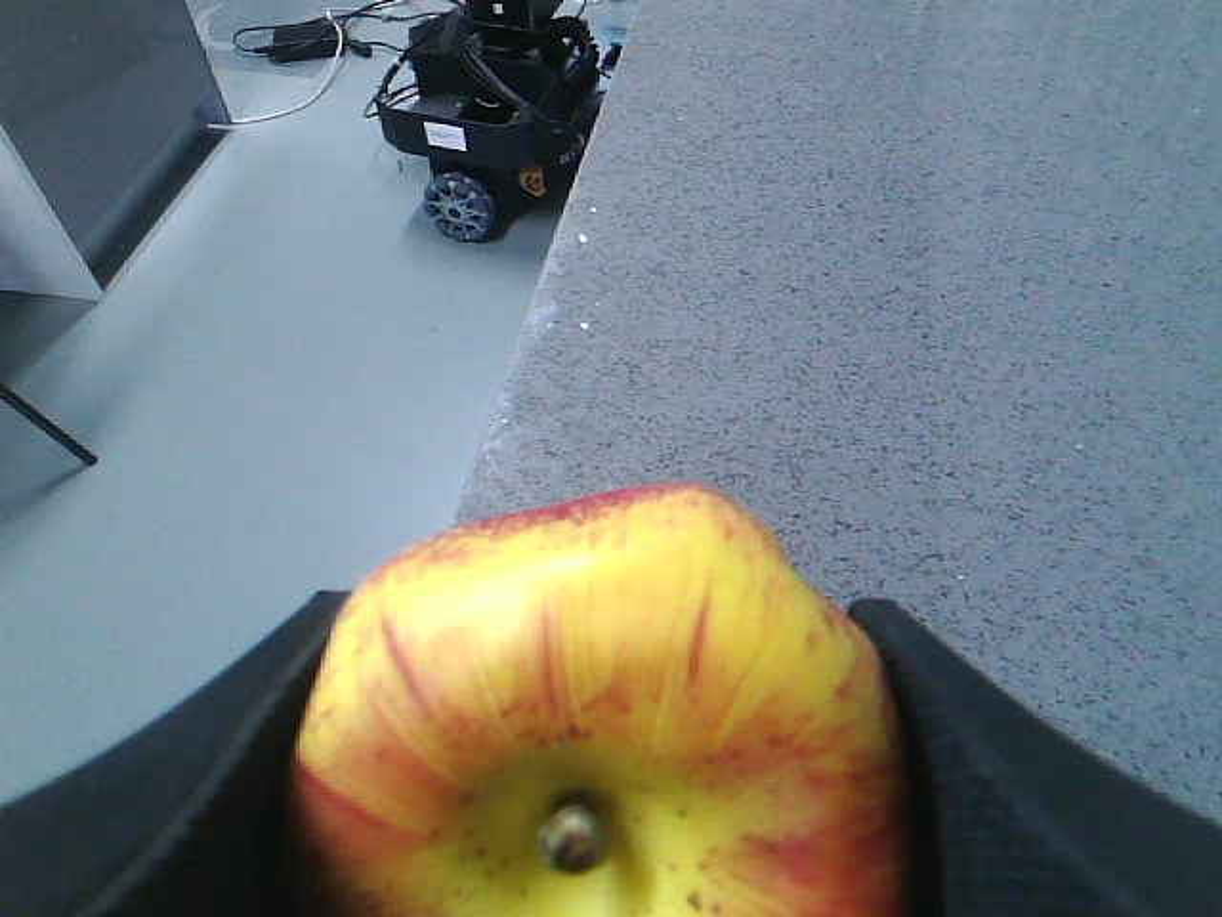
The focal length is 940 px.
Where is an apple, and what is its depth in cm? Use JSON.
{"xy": [587, 707], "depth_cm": 8.7}
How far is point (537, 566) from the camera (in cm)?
9.1
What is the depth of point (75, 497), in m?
1.605
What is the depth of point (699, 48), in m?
0.823
